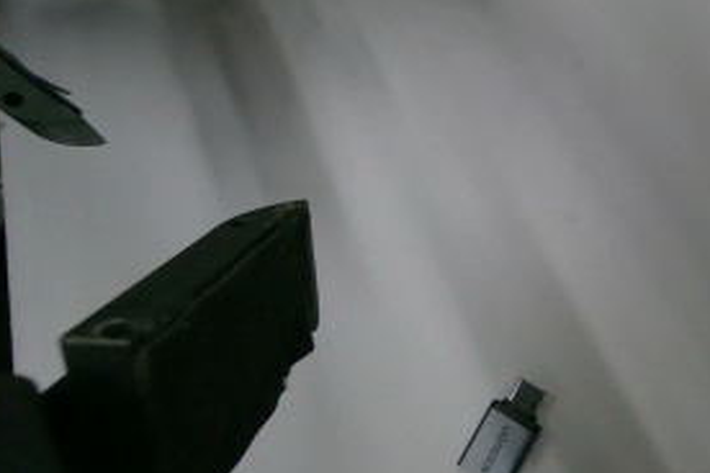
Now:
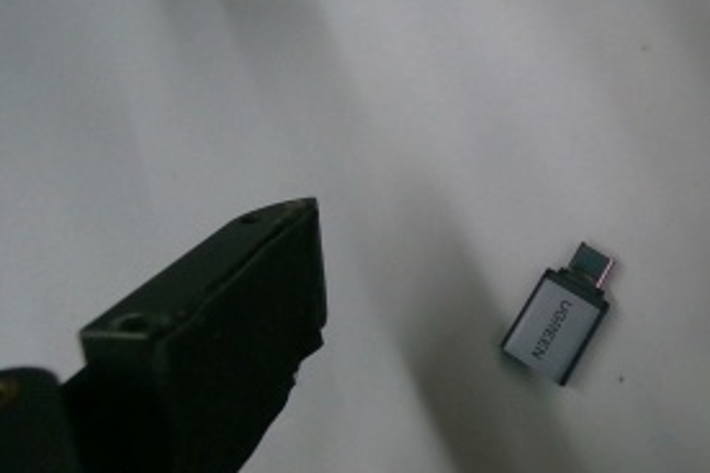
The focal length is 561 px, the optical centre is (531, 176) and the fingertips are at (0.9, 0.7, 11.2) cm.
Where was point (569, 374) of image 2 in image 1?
out of view
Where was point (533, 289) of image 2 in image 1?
[483, 416]
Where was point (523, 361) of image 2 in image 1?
out of view
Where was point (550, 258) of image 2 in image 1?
[496, 391]
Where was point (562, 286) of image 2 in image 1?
[504, 414]
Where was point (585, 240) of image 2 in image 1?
[525, 376]
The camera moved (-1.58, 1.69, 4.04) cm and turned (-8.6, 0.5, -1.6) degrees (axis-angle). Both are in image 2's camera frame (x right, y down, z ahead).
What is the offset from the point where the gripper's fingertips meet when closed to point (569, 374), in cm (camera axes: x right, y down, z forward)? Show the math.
Same point in image 1: out of view, so can't triangulate
Estimated depth ≈ 10.7 cm
Right of the camera = (x - centre x) * depth / focal length = (569 - 531) * 10.7 / 561 = 0.7 cm
Down from the camera = (y - centre y) * depth / focal length = (374 - 176) * 10.7 / 561 = 3.8 cm
From the fingertips = (right, down, depth) - fingertips = (0.7, 3.8, 10.7) - (0.9, 0.7, 11.2) = (-0.2, 3.1, -0.5) cm
Between the fingers? no
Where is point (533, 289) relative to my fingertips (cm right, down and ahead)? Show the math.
Same point in image 1: (483, 416)
Lens distortion: small
Corrected for the turn = (483, 416) rotated by (8.6, -0.5, 1.6) degrees = (475, 320)
Parallax in x = 475 - 533 = -58 px
Pixels from centre = 475 - 531 = -56 px
Depth = (focal length * move right - pixels from centre * move ahead) / parallax = (561 * (-1.58) - (-56) * 4.04) / (-58) = (-886.38 - (-226.24)) / (-58) = -660.14 / (-58) = 11.4 cm
Right of the camera = (x - centre x) * depth / focal length = (533 - 531) * 11.4 / 561 = 0.0 cm
Down from the camera = (y - centre y) * depth / focal length = (289 - 176) * 11.4 / 561 = 2.3 cm
From the fingertips = (right, down, depth) - fingertips = (0.0, 2.3, 11.4) - (0.9, 0.7, 11.2) = (-0.9, 1.6, 0.2) cm
Between the fingers? maybe
